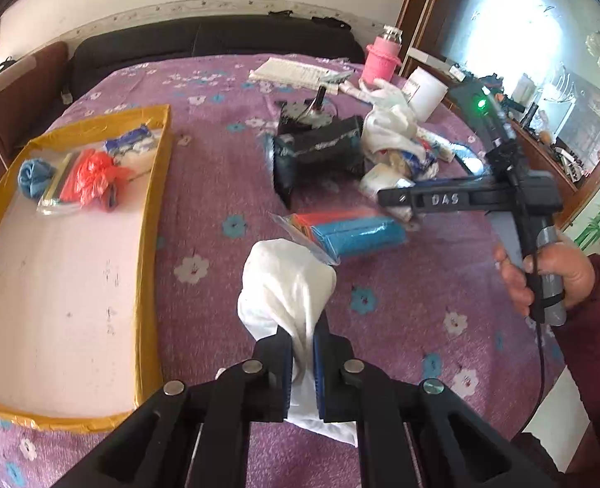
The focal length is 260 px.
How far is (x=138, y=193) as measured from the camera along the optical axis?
0.199m

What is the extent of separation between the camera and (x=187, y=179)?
226 mm

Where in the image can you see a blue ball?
(32, 175)

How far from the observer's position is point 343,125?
237mm

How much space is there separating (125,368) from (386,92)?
1.882 feet

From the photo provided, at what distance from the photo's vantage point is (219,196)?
0.723ft

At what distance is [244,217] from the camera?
21.1 centimetres

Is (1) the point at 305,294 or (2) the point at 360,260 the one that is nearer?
(1) the point at 305,294

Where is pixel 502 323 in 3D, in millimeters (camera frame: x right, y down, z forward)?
(205, 79, 189)

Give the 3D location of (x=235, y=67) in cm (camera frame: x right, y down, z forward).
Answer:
(-15.3, -41.7, 48.6)

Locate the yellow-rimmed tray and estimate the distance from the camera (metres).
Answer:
(156, 202), 0.172 metres

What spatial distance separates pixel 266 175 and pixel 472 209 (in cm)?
19.0

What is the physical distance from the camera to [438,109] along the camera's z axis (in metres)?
0.486

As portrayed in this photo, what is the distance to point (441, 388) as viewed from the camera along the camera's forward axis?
2.42 inches

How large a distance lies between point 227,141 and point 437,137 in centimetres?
34.8

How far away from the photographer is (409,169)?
0.915ft

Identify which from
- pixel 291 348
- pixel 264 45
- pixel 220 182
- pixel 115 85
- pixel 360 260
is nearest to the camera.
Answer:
pixel 291 348

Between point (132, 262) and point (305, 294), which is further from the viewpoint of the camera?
point (132, 262)

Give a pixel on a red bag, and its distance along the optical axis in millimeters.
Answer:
(94, 173), 168 millimeters

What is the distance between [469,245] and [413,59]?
1455 mm
